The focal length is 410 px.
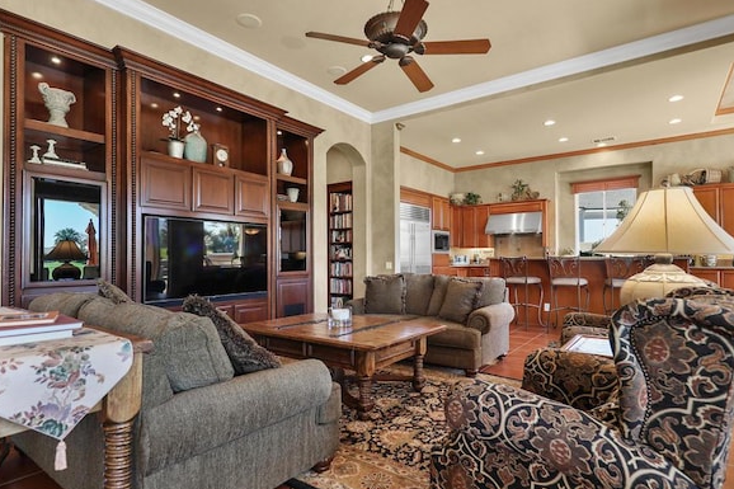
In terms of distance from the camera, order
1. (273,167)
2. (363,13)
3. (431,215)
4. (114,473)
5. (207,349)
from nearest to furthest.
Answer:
(114,473) → (207,349) → (363,13) → (273,167) → (431,215)

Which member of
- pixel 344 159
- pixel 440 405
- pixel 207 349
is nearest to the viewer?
pixel 207 349

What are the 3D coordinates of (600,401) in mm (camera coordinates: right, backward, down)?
(1013, -1722, 684)

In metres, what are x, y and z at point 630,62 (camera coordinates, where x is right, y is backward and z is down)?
(2.65, -4.04, -1.82)

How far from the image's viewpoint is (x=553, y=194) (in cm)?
816

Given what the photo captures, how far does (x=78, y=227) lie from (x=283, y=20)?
2.44 m

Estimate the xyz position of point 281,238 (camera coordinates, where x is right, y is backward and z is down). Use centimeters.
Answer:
(-98, -470, -7)

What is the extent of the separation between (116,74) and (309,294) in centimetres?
288

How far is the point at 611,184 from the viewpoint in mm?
7791

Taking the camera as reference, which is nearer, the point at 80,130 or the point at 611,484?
the point at 611,484

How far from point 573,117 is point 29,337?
6.57 meters

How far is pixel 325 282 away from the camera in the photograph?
5.40 meters

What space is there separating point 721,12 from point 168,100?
5.01m

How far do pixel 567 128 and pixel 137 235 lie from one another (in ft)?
20.4

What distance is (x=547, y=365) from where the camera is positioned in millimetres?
1936

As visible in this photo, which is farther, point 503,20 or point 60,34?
point 503,20

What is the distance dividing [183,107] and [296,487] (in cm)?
365

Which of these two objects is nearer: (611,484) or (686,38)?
(611,484)

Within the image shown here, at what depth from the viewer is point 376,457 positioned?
7.27ft

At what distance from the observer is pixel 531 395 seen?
126cm

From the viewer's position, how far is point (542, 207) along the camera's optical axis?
8120 mm

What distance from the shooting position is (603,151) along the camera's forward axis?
759 centimetres

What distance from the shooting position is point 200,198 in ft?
12.5
